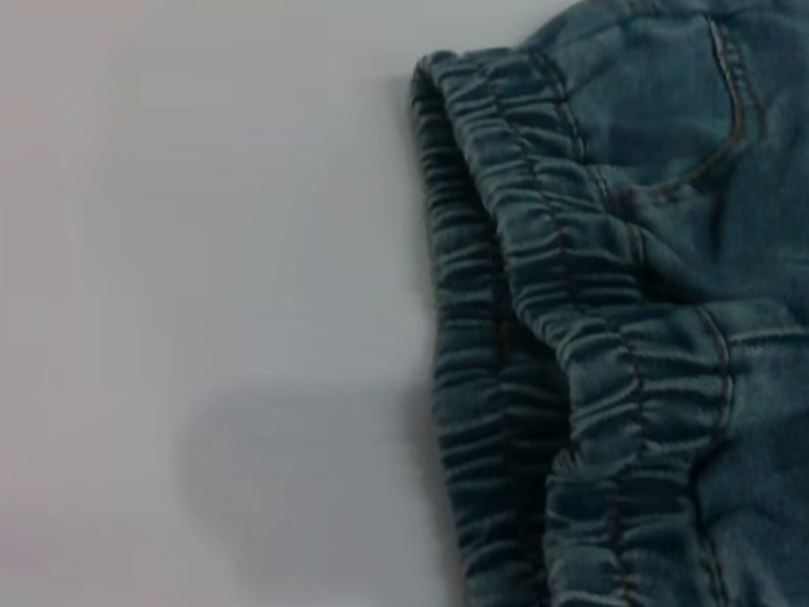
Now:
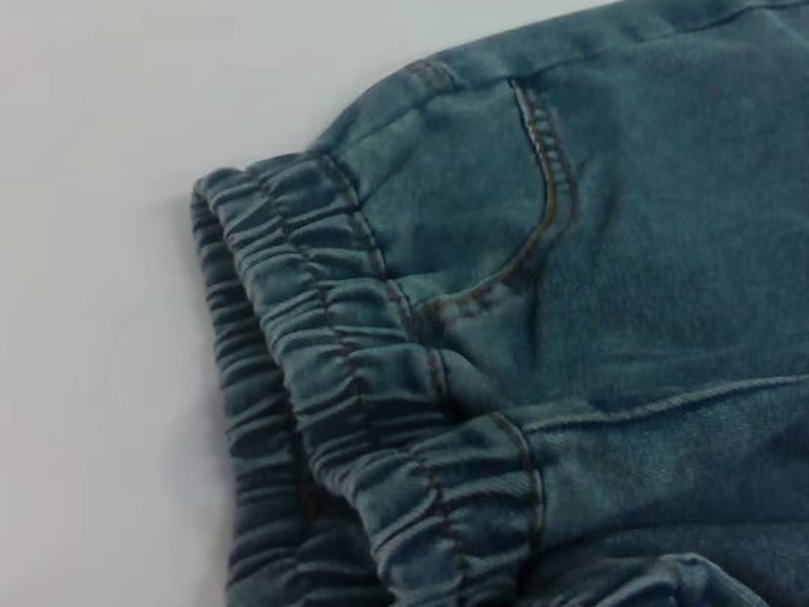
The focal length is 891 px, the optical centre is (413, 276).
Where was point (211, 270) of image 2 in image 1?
[427, 136]
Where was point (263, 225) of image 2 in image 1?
[481, 100]
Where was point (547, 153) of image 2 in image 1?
[736, 82]
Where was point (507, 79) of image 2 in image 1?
[704, 14]
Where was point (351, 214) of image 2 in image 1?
[557, 104]
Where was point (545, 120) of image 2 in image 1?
[736, 54]
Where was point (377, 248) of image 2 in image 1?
[579, 136]
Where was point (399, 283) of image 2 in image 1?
[597, 168]
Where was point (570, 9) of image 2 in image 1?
out of view
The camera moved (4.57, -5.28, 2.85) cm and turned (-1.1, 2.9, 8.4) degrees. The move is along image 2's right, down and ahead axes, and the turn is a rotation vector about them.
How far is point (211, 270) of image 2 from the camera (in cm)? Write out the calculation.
In image 1: (427, 136)
Lens distortion: small
Without the rotation = (427, 136) rotated by (1.1, -2.9, -8.4) degrees = (360, 121)
Parallax in x = 360 − 211 = 149 px
Pixels from centre = 360 − 413 = -53 px
Depth = (focal length × move right − pixels from centre × move ahead) ÷ parallax = (891 × 4.57 − (-53) × 2.85) ÷ 149 = (4071.87 − (-151.05)) ÷ 149 = 4222.92 ÷ 149 = 28.3 cm
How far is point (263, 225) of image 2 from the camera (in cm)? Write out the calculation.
In image 1: (481, 100)
Lens distortion: small
Without the rotation = (481, 100) rotated by (1.1, -2.9, -8.4) degrees = (408, 78)
Parallax in y = 78 − 225 = -147 px
Pixels from centre = 78 − 276 = -198 px
Depth = (focal length × move down − pixels from centre × move ahead) ÷ parallax = (891 × (-5.28) − (-198) × 2.85) ÷ (-147) = (-4704.48 − (-564.3)) ÷ (-147) = -4140.18 ÷ (-147) = 28.2 cm
